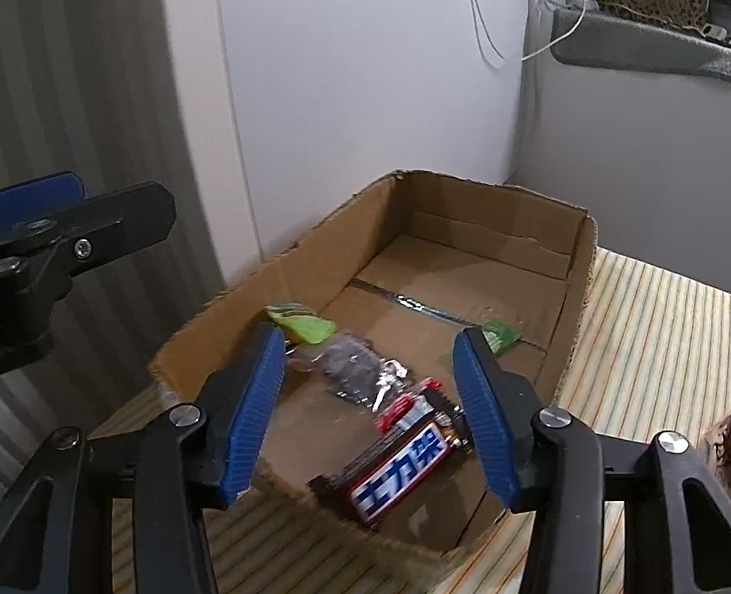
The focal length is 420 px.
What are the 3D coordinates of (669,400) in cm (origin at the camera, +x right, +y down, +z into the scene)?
(18.7, 7.3, 20.7)

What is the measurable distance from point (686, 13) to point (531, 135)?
78.3 centimetres

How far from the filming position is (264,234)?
0.291 m

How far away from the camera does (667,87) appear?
0.479 meters

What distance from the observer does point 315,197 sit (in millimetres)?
325

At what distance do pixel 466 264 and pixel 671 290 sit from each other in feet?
0.579

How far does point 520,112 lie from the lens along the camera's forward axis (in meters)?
0.662

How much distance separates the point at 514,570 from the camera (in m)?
0.152

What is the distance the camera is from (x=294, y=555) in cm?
16.6

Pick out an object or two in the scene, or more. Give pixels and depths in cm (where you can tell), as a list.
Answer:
- silvery wrapper (360, 374): 22.1 cm
- small green packet (500, 336): 25.7 cm
- green-topped snack pouch (302, 326): 22.4 cm
- open cardboard box (575, 268)

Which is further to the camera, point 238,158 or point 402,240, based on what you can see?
point 402,240

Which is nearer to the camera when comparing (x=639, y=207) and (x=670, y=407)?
(x=670, y=407)

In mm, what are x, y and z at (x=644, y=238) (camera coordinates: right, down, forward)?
(515, -87, 650)

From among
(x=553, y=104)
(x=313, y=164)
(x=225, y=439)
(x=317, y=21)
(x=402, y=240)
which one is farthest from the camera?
(x=553, y=104)

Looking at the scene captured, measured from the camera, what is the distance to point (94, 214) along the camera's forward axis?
0.088 m

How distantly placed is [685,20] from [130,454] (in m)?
1.405

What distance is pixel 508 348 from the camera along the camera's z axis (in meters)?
0.252

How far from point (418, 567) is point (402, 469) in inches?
1.93
